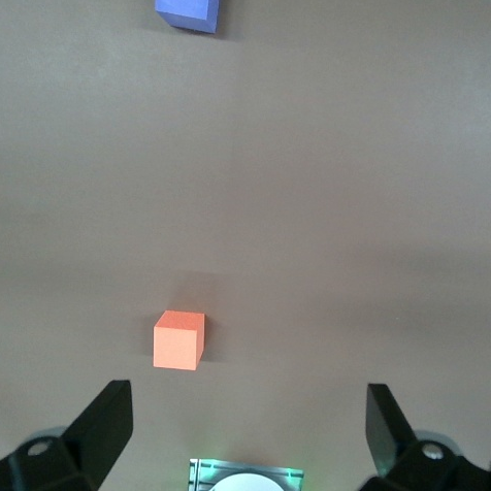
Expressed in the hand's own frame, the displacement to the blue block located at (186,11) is 91 mm left, 288 mm up and 319 mm forward.
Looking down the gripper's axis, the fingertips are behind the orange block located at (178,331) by 382 mm.
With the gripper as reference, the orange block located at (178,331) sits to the left.
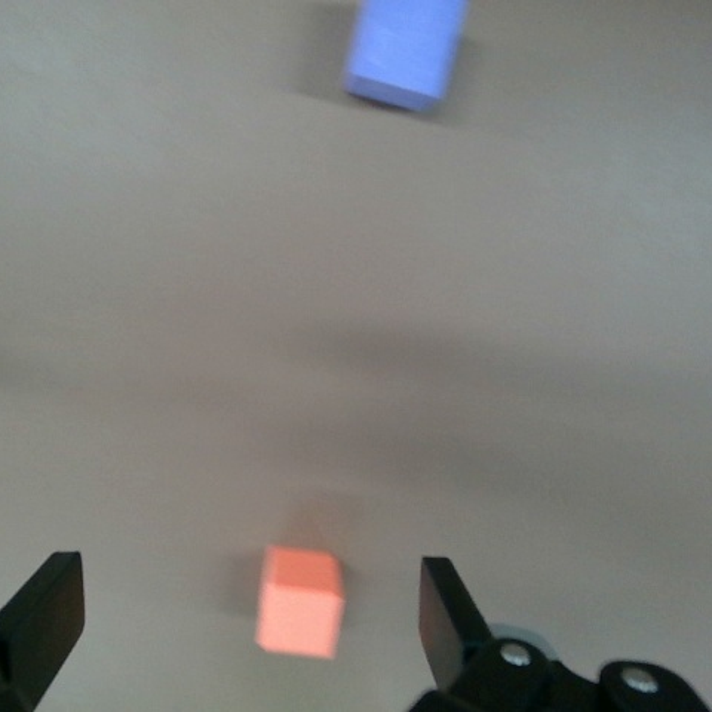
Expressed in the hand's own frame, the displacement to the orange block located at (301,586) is 20 mm right, 171 mm down and 306 mm forward.
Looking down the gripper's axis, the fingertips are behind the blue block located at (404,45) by 231 mm.
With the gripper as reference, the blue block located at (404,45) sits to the right.
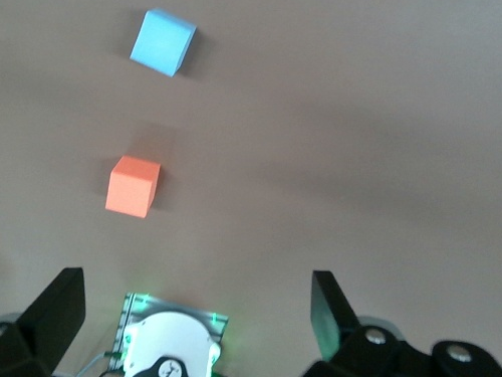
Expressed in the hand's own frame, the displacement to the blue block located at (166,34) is 61 mm left, 148 mm up and 334 mm forward.
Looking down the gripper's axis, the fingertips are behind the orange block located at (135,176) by 397 mm.
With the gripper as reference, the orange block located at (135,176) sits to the left.
